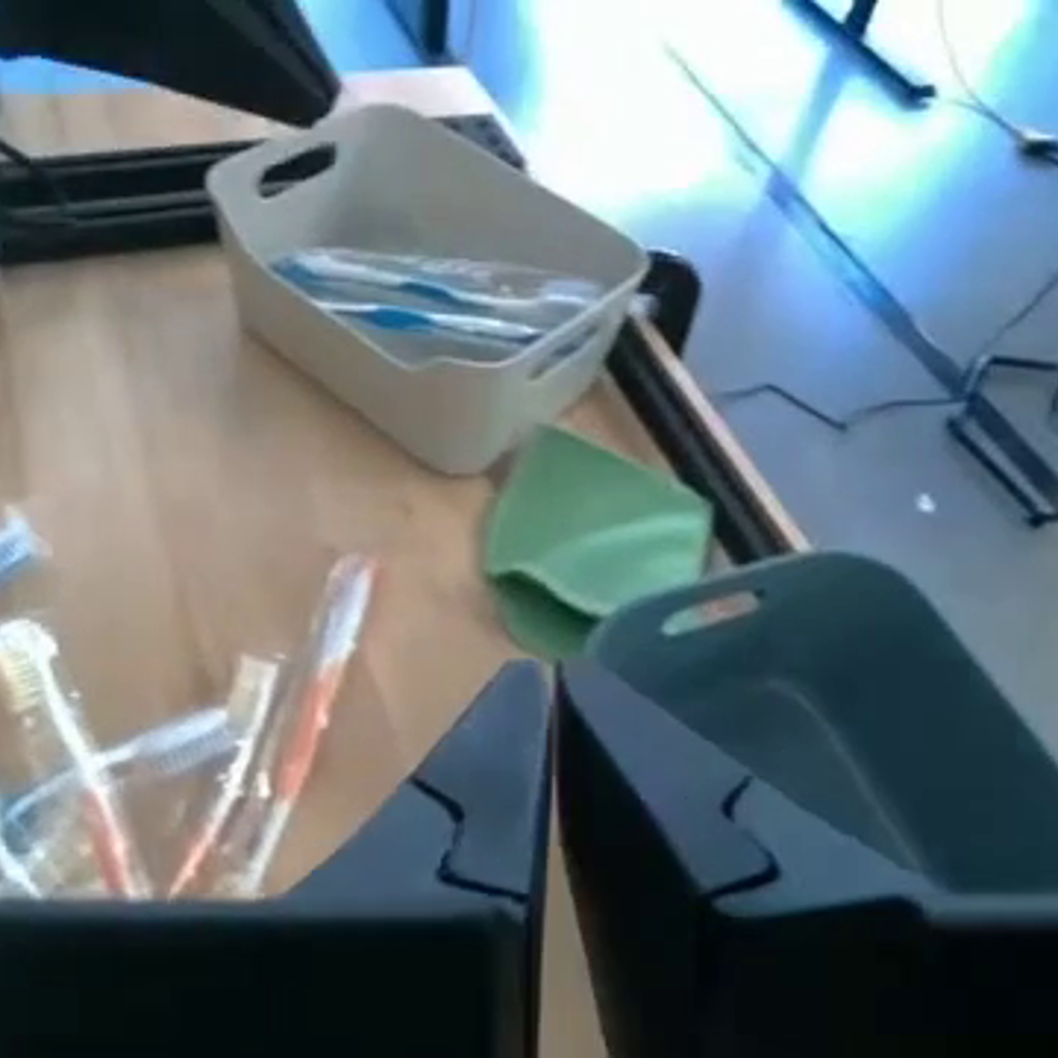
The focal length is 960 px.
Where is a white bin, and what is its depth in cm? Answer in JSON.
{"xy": [415, 195], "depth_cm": 53.8}
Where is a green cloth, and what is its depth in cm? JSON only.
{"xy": [601, 527], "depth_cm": 44.1}
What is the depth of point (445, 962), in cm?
3.5
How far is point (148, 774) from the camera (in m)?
0.337
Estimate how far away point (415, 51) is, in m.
2.468
